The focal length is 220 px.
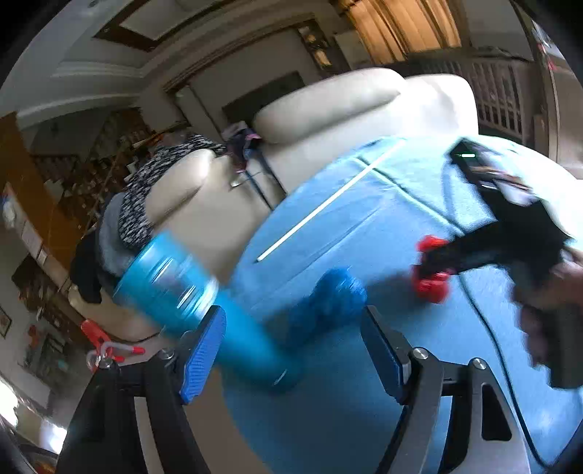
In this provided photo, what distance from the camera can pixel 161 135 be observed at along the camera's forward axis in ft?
8.145

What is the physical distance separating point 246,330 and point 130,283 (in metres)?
0.108

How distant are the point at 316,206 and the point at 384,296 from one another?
0.975 ft

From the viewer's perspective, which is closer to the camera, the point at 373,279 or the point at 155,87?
the point at 373,279

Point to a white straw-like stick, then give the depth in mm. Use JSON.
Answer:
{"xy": [328, 202], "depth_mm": 503}

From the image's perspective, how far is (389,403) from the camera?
0.573 ft

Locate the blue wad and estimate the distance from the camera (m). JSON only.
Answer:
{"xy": [328, 302], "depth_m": 0.252}

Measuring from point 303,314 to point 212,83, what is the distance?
15.924 ft

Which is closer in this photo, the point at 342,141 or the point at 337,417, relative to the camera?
the point at 337,417

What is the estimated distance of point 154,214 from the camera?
2.187 ft

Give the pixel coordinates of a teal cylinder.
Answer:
(201, 311)

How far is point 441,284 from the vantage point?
0.207 meters

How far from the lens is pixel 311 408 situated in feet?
0.678

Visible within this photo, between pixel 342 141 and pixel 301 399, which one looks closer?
pixel 301 399

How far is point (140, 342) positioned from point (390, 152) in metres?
2.031

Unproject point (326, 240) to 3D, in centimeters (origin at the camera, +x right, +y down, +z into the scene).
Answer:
(6.6, -1.8, 41.1)

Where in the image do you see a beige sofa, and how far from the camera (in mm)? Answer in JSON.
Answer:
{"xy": [328, 120], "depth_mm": 573}

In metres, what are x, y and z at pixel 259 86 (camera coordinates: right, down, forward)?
(-0.618, -3.224, 3.526)

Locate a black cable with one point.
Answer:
(492, 335)

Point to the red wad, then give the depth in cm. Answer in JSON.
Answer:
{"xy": [432, 284], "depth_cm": 21.1}

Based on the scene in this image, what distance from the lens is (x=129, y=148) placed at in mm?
2752

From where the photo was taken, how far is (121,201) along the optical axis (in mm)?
634

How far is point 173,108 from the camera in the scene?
3.464 metres
